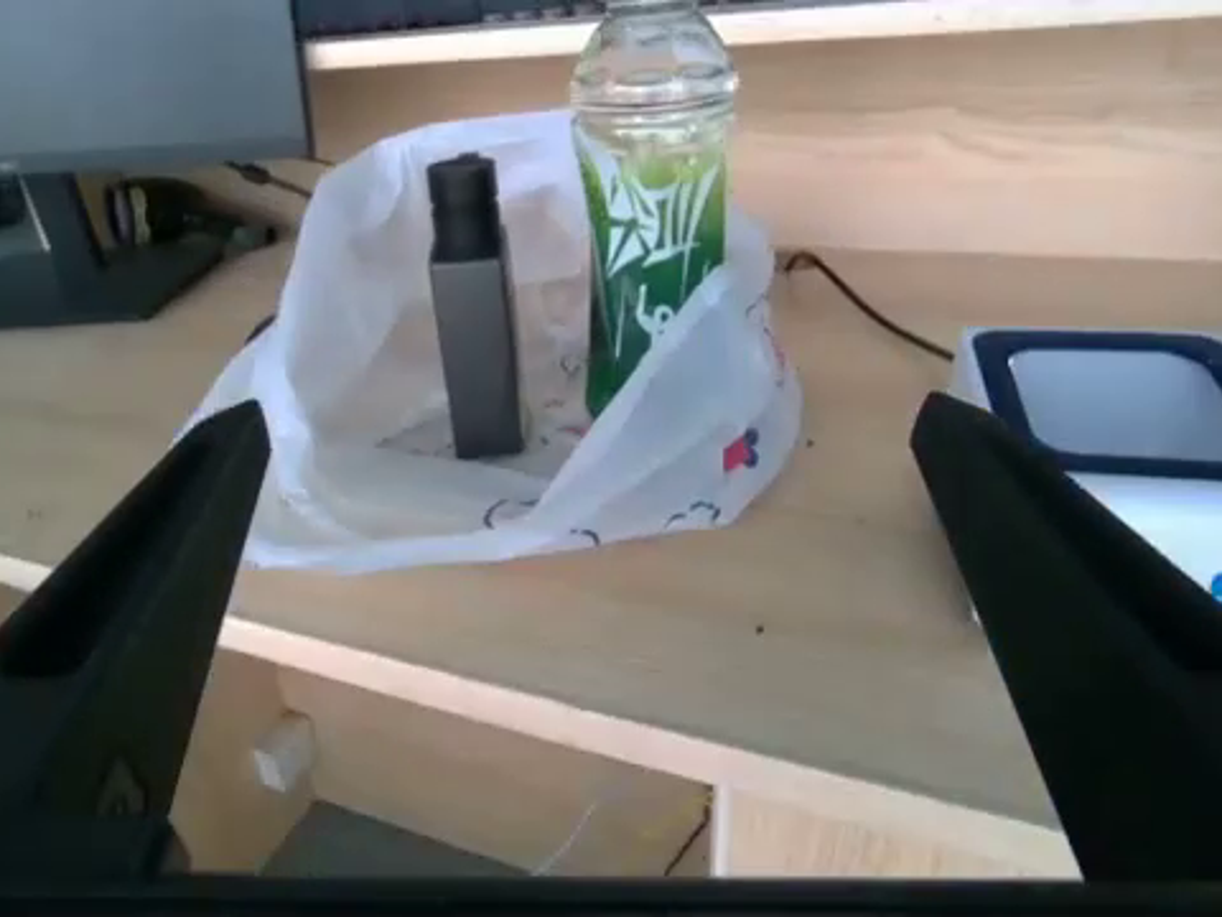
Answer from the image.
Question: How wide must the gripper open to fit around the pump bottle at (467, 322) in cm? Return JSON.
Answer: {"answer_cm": 3.7}

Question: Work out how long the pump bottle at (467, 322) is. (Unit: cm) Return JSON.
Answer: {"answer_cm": 14.7}

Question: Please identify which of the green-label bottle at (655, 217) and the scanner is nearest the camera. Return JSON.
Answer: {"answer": "scanner"}

